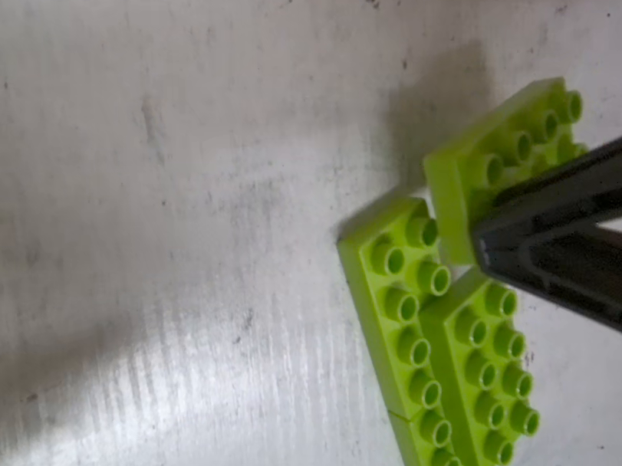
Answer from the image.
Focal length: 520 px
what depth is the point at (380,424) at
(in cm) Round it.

Maybe 19cm.

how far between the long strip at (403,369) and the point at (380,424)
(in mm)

It's about 24mm.

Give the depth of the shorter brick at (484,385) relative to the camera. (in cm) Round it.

It's about 19cm away.

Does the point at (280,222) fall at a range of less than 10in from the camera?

yes

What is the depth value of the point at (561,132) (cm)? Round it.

Maybe 18cm.

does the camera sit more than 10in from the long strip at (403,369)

no

